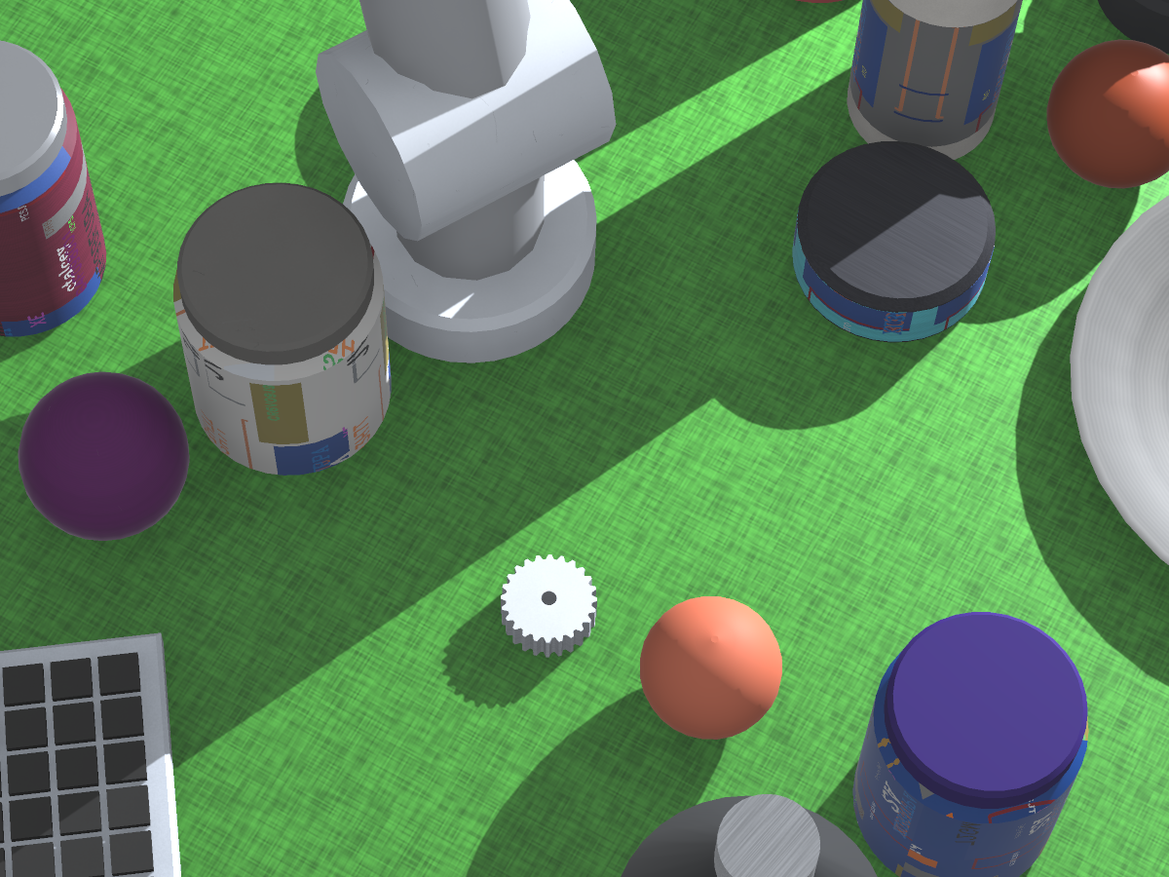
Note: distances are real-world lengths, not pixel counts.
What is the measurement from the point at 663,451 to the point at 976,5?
226mm

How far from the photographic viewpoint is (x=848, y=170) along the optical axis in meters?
1.324

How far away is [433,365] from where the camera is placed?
131.7 cm

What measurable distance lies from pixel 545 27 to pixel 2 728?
350 millimetres

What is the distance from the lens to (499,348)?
1305mm

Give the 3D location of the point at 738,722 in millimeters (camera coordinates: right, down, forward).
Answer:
(61, 111, 1207)

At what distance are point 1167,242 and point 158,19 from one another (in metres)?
0.462

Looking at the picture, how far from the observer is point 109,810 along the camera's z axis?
3.952 feet

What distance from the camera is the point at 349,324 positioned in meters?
1.207

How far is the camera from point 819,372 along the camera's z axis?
1319mm

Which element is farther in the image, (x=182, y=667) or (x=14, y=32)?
(x=14, y=32)

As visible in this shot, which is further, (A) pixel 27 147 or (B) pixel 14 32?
(B) pixel 14 32

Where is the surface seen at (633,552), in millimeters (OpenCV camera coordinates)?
(20, 47, 1278)

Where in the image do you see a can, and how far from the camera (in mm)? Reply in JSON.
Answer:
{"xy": [893, 241], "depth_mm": 1308}

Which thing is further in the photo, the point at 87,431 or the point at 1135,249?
the point at 1135,249

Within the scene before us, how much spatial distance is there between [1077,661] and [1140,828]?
0.245 feet

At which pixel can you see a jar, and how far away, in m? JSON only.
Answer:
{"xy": [970, 748], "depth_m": 1.126}

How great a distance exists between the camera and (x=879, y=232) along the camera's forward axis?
4.299 feet

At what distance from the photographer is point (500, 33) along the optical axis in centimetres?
117.6
